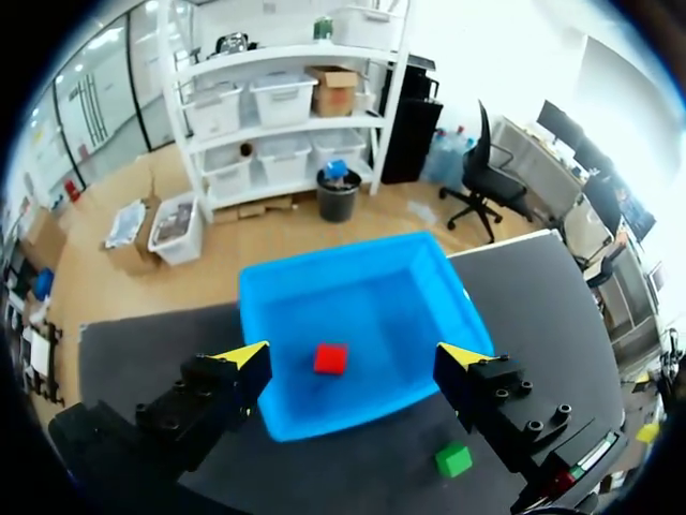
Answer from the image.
<question>what depth is point (253, 178) at
[cm] Reply in plain English.</question>
<answer>Looks like 119.4 cm.</answer>
<question>If I'm looking through this camera, how far away is point (519, 251)? [cm] Reply in plain English.</question>
<answer>Somewhere near 38.8 cm.</answer>
<question>what is distance of point (330, 188) to the camera
[cm] Reply in plain English.</question>
<answer>It's roughly 119.9 cm from the lens.</answer>
<question>How far is point (370, 400) from me, looking through this camera? [cm] Reply in plain English.</question>
<answer>Approximately 21.6 cm.</answer>
<question>Is point (349, 374) further away from the camera than point (207, 115)? Yes or no?</question>
<answer>no</answer>
<question>Give me the depth of point (445, 326). [cm] Reply in plain English.</question>
<answer>That's 25.9 cm.</answer>
<question>What is the Euclidean distance between point (519, 251) and point (370, 400)? [cm] Reply in plain English.</question>
<answer>Roughly 41.7 cm.</answer>
